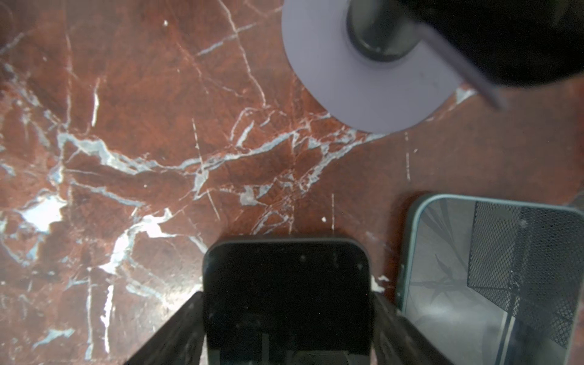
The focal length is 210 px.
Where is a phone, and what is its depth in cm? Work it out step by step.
Location: (286, 289)
Opposite edges: (205, 301), (370, 301)
Span in pixels = 370 - 205 = 165 px
Real span ~ 7.0 cm
Depth = focal length * real span / span in pixels = 210 * 7.0 / 165 = 8.9 cm
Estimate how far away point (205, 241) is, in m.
0.096
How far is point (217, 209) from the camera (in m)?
0.095
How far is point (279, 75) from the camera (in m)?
0.091
